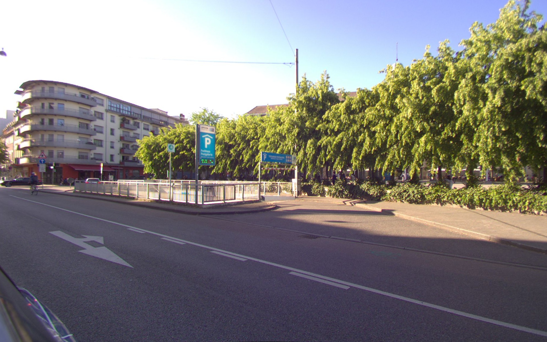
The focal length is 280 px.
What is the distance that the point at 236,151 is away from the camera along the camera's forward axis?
2803 cm

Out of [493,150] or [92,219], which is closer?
[92,219]

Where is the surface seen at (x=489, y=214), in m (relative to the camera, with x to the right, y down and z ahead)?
(8.18, 1.61, 10.55)

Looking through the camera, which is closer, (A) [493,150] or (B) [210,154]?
(A) [493,150]

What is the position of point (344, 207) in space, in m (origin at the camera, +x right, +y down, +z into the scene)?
(3.68, 1.79, 13.95)

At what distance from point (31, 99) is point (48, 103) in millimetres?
2507

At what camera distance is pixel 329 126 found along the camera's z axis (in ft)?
61.1

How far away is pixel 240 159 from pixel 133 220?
17.4 meters

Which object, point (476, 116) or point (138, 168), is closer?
point (476, 116)

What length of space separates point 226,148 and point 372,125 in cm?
1669

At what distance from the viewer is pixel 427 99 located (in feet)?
42.6

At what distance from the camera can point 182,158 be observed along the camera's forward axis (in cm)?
3324

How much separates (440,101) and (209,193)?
11.4 metres

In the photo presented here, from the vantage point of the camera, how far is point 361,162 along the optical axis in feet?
53.8

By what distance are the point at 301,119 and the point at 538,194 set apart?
13229mm

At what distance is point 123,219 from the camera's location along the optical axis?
33.6 feet

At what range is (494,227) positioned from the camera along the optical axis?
27.0ft

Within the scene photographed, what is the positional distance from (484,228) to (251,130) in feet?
68.0

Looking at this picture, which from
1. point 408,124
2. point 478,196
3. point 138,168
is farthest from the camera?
point 138,168

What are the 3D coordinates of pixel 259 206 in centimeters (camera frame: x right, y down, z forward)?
(-46, 175, 1400)

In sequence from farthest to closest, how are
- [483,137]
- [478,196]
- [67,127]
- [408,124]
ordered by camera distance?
[67,127] > [408,124] > [478,196] > [483,137]

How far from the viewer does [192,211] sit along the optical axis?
12630 millimetres

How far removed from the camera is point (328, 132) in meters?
19.4
